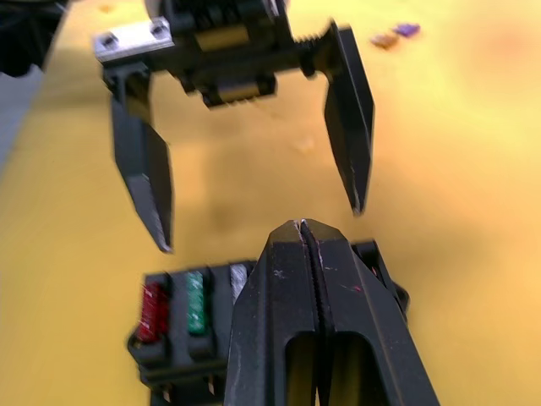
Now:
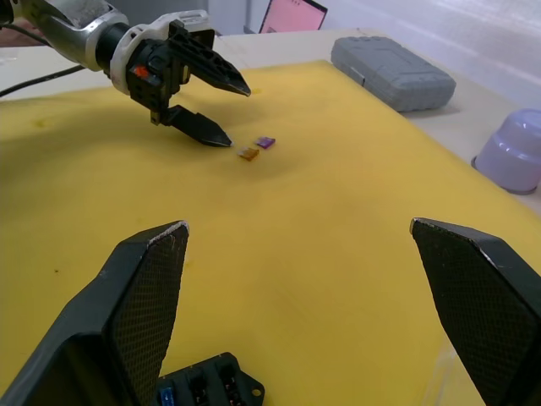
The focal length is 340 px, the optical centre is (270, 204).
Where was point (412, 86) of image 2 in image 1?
out of view
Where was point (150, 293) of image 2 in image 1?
on the gripper
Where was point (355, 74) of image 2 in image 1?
out of view
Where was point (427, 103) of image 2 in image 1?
out of view
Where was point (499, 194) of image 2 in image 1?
out of view
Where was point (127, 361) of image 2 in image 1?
on the gripper
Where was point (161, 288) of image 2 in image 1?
on the gripper
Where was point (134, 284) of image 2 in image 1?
on the gripper
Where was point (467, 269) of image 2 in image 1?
on the gripper
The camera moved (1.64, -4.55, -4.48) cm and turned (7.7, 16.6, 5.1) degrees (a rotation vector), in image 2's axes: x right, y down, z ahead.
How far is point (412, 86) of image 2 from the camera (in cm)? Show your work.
In image 1: out of view, so can't triangulate
Depth by eye ≈ 52.1 cm
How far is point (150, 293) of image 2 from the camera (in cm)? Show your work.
In image 1: it moves with the camera, so can't triangulate
Depth by eye ≈ 7.2 cm
